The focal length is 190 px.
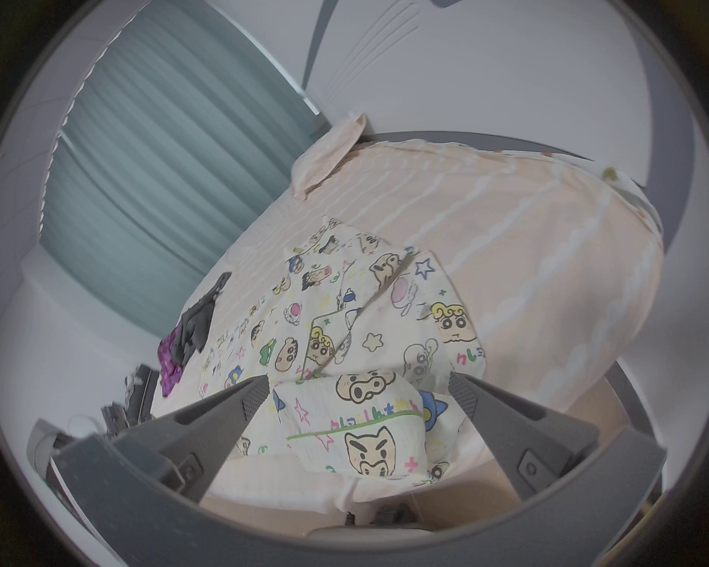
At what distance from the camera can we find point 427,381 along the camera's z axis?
14.9 centimetres

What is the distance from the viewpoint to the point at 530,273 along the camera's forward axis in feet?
0.463

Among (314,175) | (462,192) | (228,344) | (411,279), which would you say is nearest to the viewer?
(411,279)

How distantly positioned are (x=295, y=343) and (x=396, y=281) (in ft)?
0.558

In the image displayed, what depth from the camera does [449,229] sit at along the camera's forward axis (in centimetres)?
22.9

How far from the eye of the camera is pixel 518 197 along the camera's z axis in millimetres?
183

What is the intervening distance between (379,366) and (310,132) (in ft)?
5.679

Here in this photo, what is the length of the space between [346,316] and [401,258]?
97 mm

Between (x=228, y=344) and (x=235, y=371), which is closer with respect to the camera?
(x=235, y=371)

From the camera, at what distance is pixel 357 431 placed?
0.119 meters

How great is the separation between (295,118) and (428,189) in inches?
60.15

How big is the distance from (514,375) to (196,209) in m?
2.006

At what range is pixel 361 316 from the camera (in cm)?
22.7

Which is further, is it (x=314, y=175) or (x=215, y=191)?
(x=215, y=191)

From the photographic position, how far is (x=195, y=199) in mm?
1227

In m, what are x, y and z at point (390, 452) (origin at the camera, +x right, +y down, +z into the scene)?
(0.023, 0.109, 0.097)

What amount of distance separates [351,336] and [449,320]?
4.38 inches

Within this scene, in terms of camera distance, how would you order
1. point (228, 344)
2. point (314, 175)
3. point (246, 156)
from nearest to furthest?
point (228, 344) → point (314, 175) → point (246, 156)

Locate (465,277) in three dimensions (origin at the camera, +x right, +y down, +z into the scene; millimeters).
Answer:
(117, -7, 183)

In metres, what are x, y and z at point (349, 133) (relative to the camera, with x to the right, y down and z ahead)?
(-0.018, -0.569, 0.608)

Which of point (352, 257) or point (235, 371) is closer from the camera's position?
point (352, 257)

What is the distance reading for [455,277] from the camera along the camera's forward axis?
0.623 ft

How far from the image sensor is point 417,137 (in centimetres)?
40.5
